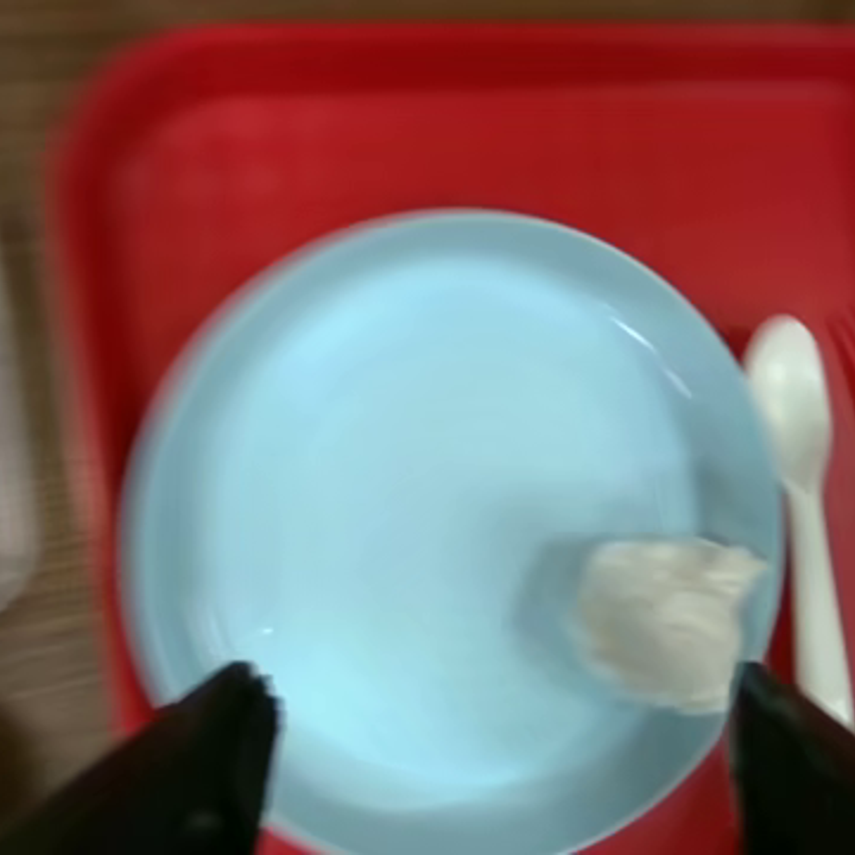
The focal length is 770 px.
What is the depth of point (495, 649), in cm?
23.4
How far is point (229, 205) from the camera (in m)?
0.22
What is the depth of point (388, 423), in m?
0.23
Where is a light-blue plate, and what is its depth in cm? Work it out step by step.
Pixel: (457, 407)
Opposite edges: (124, 533), (780, 533)
Size in pixels = 780 - 124 = 656 px
Real size ~ 18.9 cm
Depth = focal length * real size / size in pixels = 770 * 18.9 / 656 = 22.2 cm
